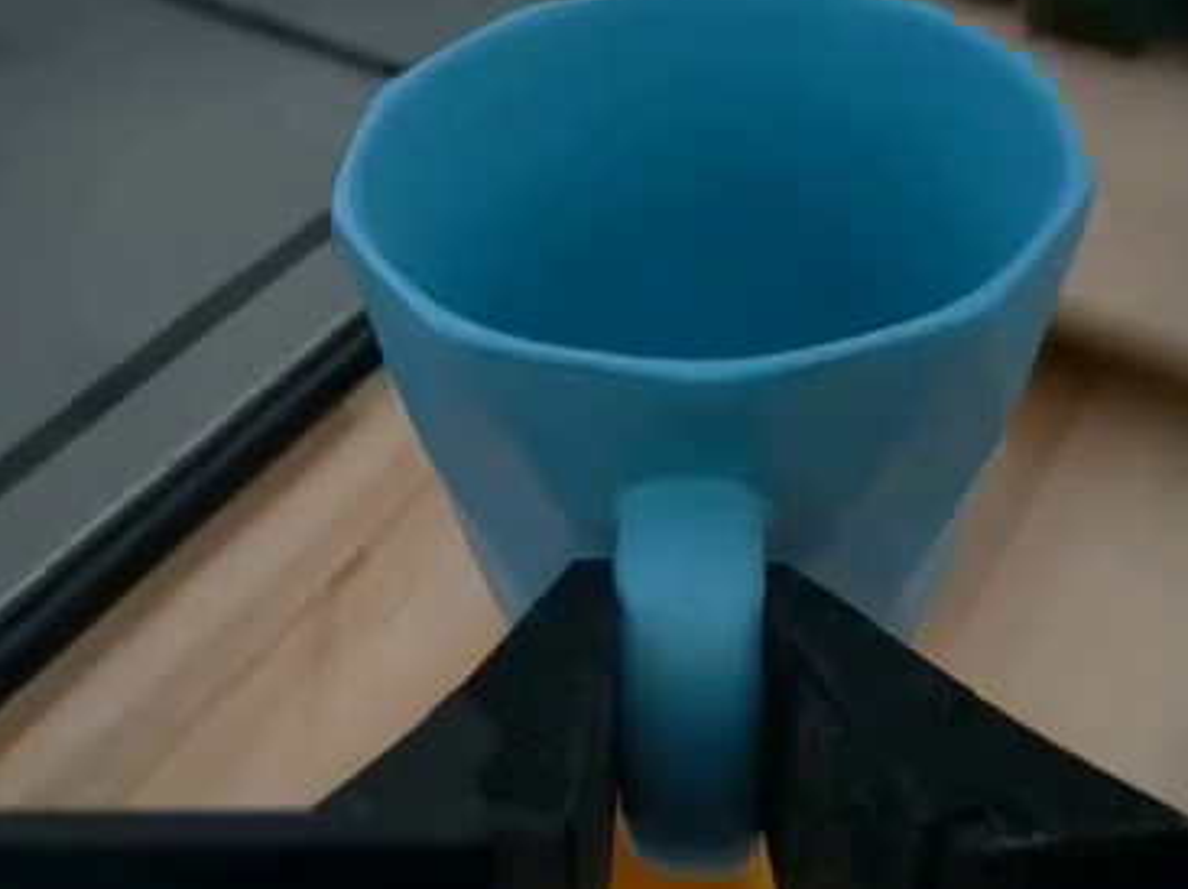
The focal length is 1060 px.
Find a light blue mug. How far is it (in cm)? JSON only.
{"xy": [709, 212], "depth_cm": 16.4}
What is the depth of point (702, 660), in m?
0.10
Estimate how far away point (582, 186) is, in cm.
16.0
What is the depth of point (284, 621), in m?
0.40
